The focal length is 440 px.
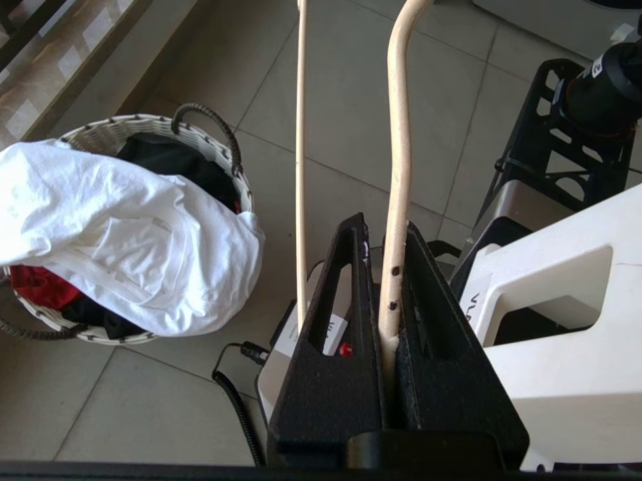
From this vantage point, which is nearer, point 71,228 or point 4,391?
point 71,228

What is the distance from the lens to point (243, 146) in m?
1.129

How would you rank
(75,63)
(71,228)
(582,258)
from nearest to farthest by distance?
(582,258)
(71,228)
(75,63)

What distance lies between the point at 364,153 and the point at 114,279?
0.765 metres

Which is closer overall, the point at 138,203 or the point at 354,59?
the point at 138,203

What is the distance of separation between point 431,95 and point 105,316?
1082 mm

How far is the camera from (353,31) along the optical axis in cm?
132.4

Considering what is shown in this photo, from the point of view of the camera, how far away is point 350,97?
1244mm

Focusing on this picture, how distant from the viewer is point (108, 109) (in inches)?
38.98

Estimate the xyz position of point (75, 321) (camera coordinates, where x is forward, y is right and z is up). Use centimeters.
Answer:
(64.1, -35.6, -11.8)

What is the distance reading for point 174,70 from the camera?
115.3 cm

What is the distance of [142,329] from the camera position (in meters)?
0.641

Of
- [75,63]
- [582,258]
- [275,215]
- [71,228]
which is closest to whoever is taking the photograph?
[582,258]

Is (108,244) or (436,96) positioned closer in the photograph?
(108,244)

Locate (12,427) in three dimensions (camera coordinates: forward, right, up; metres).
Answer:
(0.840, -0.588, -0.358)

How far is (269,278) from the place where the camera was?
3.399 feet

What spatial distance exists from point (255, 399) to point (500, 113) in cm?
109.4

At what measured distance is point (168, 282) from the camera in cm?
63.6

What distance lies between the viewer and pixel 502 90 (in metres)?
1.371

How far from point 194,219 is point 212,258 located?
2.50 inches

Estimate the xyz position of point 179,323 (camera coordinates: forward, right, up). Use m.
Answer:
(0.635, -0.204, -0.121)

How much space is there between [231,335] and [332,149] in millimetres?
550

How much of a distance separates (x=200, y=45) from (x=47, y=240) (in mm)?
837
